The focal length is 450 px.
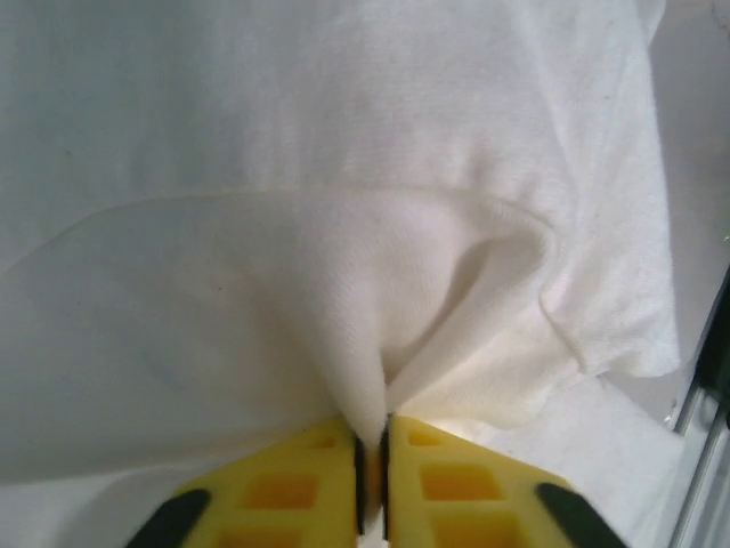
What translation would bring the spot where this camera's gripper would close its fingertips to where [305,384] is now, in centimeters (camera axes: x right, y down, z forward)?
(-1.9, -0.4, 3.3)

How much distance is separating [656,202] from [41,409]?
0.25 m

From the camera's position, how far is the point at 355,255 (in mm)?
120

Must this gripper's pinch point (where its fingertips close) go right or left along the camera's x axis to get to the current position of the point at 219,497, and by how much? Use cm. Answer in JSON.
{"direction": "left", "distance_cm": 2.2}

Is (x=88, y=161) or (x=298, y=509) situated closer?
(x=298, y=509)

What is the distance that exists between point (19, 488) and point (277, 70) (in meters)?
0.13

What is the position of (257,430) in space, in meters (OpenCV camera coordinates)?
(-0.031, 0.046, 0.129)

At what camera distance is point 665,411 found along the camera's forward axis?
22.5 cm

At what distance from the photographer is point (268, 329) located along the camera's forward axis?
124 mm

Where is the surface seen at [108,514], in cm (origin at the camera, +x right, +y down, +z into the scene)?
(-6.9, 6.5, 11.9)

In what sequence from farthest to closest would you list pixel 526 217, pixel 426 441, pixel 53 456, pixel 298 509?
pixel 526 217
pixel 53 456
pixel 426 441
pixel 298 509

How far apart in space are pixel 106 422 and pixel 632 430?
0.726ft

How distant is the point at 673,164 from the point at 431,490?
23.0cm

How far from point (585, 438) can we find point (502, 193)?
4.84 inches

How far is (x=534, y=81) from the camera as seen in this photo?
6.77 inches

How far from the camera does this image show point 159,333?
0.12 meters

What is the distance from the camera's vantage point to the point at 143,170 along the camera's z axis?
12.0 centimetres

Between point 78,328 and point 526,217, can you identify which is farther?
point 526,217

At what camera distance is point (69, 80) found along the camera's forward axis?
0.372ft

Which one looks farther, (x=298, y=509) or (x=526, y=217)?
(x=526, y=217)

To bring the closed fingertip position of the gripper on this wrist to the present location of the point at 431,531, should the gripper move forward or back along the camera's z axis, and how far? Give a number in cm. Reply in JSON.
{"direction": "back", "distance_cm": 3.8}

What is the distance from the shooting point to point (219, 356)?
12.5 centimetres

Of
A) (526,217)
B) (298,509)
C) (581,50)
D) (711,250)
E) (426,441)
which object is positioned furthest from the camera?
(711,250)

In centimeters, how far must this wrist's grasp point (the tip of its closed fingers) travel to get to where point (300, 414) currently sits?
4.2

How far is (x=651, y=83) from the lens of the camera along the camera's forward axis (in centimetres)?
21.5

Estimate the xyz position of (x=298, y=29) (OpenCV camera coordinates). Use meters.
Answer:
(-0.020, -0.072, 0.131)

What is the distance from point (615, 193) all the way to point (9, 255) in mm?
219
